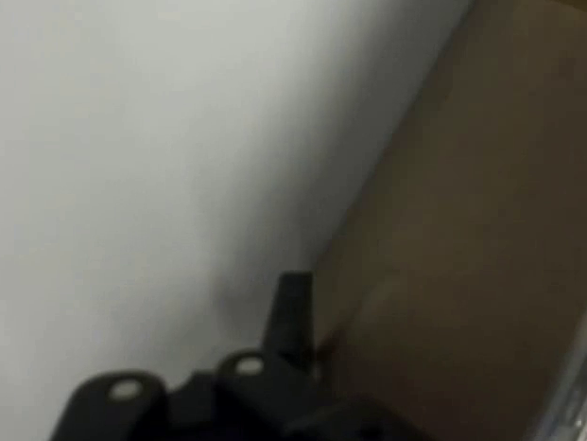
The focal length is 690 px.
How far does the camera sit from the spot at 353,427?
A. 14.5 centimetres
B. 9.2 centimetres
B

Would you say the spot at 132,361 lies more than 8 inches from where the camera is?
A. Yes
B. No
B

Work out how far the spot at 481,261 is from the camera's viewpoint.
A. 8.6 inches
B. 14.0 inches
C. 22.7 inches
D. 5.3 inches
D

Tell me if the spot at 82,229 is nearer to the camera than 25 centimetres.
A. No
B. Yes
B

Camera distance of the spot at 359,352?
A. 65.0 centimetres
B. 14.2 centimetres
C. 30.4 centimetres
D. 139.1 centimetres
B

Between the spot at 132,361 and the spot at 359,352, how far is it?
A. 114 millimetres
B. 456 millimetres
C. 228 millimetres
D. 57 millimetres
D

